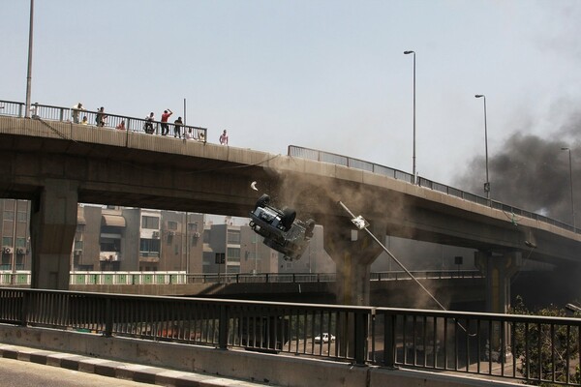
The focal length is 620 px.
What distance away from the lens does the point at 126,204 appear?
1312 inches

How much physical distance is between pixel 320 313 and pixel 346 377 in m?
1.16

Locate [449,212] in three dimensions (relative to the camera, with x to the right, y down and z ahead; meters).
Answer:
(11.57, 1.37, 45.19)

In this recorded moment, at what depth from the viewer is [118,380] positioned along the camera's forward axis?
10.5m

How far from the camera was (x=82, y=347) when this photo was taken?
12.6m

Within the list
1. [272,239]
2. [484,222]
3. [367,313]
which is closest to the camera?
[367,313]

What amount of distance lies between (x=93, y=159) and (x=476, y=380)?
891 inches

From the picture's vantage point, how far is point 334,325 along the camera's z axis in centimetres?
945

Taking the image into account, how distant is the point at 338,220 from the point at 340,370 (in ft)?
96.2

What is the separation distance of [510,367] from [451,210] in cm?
3711

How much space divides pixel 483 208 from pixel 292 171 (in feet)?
70.7

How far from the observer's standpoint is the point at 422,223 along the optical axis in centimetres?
4291

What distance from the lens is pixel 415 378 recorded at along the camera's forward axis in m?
8.20

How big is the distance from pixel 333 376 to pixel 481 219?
42.9 m

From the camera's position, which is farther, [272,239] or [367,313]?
[272,239]

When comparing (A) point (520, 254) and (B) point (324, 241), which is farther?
(A) point (520, 254)

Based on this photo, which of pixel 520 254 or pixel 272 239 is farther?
pixel 520 254

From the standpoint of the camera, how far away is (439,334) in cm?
995

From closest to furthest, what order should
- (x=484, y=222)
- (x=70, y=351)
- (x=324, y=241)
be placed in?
1. (x=70, y=351)
2. (x=324, y=241)
3. (x=484, y=222)

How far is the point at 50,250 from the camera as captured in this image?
87.1ft

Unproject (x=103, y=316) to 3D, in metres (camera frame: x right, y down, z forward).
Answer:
(-3.80, 2.50, 12.61)

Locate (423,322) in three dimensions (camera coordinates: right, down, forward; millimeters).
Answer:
(1857, 1803, 8680)

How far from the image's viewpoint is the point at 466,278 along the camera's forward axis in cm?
7475
